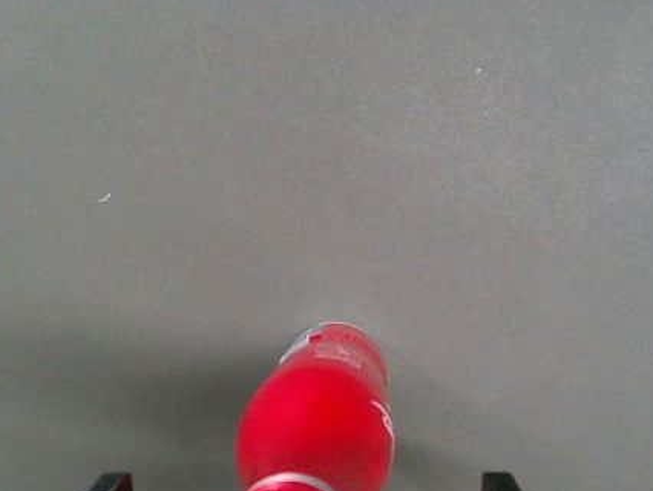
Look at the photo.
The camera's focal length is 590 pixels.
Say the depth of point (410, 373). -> approximately 287 millimetres
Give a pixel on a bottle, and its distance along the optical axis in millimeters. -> (313, 433), 145 millimetres
